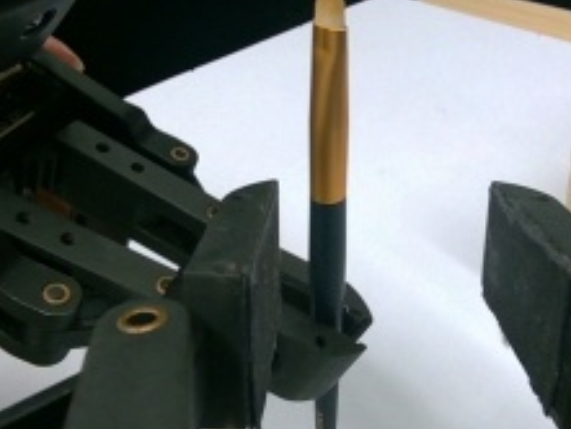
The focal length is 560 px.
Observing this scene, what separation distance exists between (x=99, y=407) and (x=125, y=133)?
0.347 feet

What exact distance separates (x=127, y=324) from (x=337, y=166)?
0.05 m

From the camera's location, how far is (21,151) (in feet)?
0.45

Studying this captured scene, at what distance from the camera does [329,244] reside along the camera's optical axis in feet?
0.36

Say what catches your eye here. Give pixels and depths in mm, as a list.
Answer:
- slim makeup brush (329, 202): 108 mm

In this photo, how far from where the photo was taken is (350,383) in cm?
24.5

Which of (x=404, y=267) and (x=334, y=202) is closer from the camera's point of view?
(x=334, y=202)

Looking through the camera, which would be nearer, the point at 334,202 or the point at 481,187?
the point at 334,202

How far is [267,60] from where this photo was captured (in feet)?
1.72

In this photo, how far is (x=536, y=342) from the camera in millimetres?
80

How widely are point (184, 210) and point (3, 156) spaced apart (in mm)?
41

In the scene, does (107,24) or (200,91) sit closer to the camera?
(200,91)

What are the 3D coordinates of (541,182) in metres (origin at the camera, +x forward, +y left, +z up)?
(0.320, -0.152, 0.019)

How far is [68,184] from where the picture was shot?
148 millimetres

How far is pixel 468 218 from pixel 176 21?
1.06 metres

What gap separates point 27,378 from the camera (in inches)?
11.28

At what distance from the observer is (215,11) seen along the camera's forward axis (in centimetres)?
128.1

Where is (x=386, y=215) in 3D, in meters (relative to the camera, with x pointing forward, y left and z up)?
(0.325, -0.059, -0.001)
